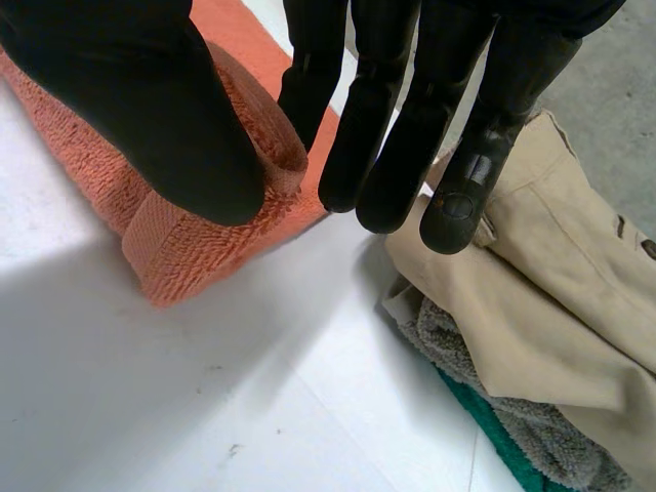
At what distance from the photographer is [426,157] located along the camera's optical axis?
4.87 inches

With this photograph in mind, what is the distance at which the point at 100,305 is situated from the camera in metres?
0.158

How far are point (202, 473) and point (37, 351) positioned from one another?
0.240ft

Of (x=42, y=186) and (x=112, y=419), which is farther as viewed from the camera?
(x=42, y=186)

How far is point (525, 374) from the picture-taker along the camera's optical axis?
0.200 m

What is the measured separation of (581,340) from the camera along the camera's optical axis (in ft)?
0.650

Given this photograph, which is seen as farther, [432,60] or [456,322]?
[456,322]

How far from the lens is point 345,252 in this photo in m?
0.301

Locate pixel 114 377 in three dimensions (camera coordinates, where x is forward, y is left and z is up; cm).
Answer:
(14.8, 7.7, -5.0)

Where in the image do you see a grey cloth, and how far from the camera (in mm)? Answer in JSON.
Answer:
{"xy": [513, 411], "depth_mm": 241}

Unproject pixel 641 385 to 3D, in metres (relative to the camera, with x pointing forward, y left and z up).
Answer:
(0.188, -0.149, -0.067)

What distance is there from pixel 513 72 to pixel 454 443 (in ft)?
0.790

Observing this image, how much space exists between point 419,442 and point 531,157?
20.2cm

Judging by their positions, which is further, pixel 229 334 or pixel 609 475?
pixel 609 475

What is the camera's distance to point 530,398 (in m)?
0.198

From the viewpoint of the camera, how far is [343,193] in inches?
5.40

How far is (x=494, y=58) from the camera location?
10.1cm

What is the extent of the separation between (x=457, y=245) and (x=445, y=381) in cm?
21.3
